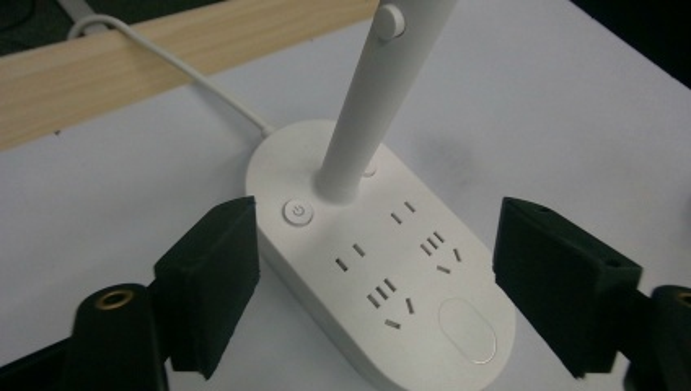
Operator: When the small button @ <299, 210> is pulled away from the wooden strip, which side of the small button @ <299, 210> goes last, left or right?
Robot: Left.
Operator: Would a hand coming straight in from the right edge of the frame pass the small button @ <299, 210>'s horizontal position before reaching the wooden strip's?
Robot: Yes.
